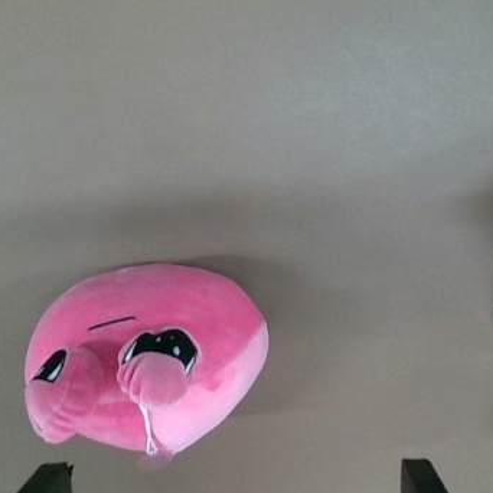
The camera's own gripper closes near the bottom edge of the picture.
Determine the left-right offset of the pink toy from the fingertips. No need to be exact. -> Left by 6 cm
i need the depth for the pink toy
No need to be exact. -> 34 cm
